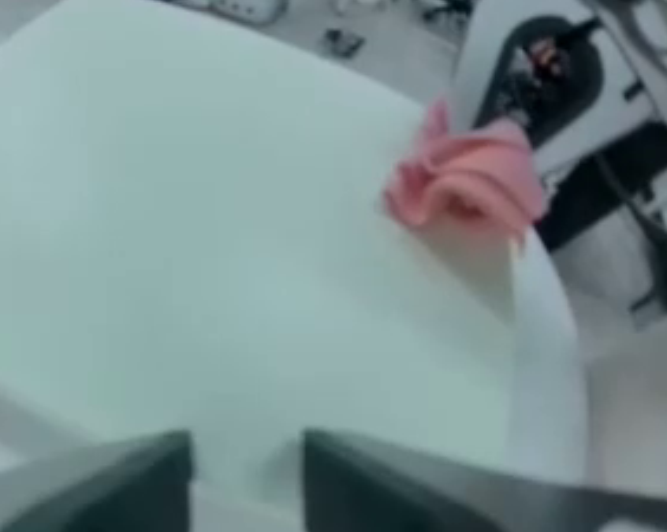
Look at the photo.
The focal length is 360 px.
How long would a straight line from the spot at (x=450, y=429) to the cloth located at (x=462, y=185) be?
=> 9.7 cm
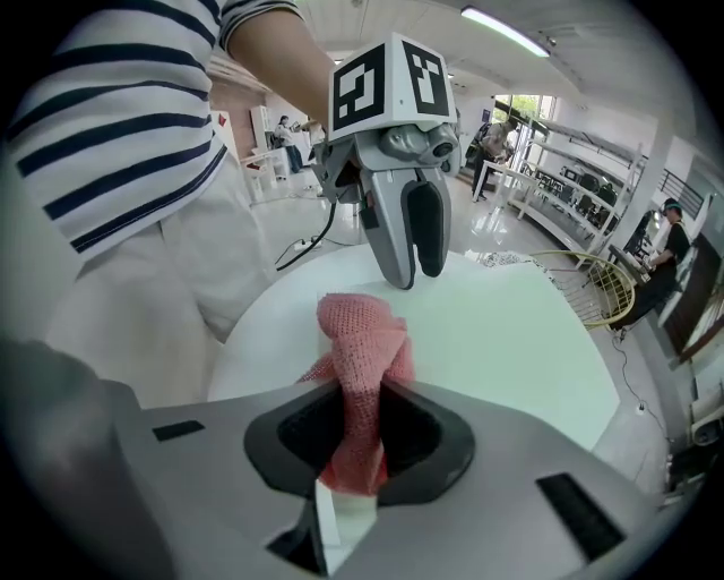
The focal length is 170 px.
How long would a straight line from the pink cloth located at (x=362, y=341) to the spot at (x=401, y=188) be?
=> 11.5 cm
